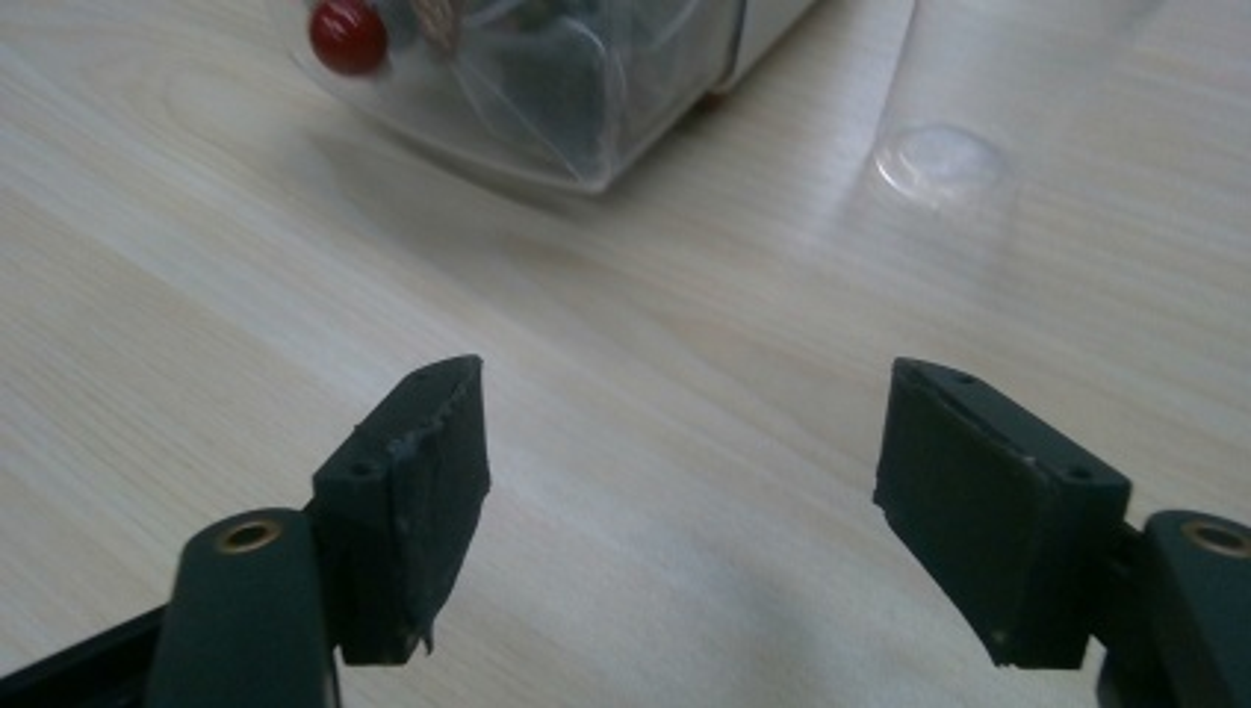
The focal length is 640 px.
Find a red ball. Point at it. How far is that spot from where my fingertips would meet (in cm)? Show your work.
Where the fingertips would meet: pixel (675, 391), depth: about 11.2 cm
Red ball: pixel (352, 36), depth: about 14.4 cm
Ahead = object depth - fingertip depth = 14.4 - 11.2 = 3.2 cm
Right of the fingertips: about -7.0 cm
Down from the fingertips: about -7.8 cm
Straight-line distance = sqrt(ahead^2 + right^2 + down^2) = sqrt(3.2^2 + (-7.0)^2 + (-7.8)^2) = 11.0 cm
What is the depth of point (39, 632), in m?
0.127
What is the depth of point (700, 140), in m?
0.220
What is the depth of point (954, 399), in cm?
8.4
